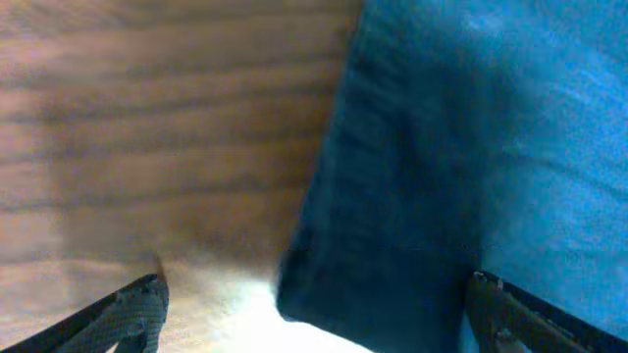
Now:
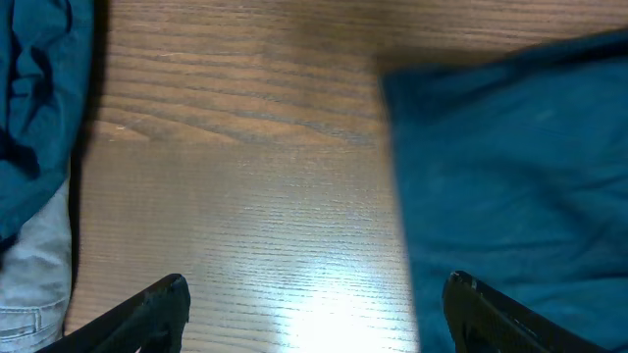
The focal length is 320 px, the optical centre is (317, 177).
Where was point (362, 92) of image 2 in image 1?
[194, 126]
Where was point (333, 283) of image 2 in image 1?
out of view
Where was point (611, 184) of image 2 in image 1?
out of view
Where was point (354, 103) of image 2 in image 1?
[182, 160]
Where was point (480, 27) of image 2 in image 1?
out of view
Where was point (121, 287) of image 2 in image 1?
out of view
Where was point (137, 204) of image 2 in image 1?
out of view
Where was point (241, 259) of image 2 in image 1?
out of view
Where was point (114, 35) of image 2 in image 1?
out of view
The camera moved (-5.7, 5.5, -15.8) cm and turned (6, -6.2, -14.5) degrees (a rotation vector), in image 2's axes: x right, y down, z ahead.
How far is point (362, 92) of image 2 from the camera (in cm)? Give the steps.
Same point in image 1: (194, 126)
Lens distortion: small
With the camera's turn undone = (194, 126) rotated by (-6, 6.2, 14.5) degrees = (245, 137)
Parallax in x = 245 − 362 = -117 px
Pixels from centre = 245 − 317 = -72 px
Depth = (focal length × move right − pixels from centre × move ahead) ÷ parallax = (320 × (-5.7) − (-72) × (-15.8)) ÷ (-117) = (-1824 − 1137.6) ÷ (-117) = -2961.6 ÷ (-117) = 25.3 cm
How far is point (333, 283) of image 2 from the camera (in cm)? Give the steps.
Same point in image 1: out of view, so can't triangulate
Depth by eye ≈ 26.5 cm
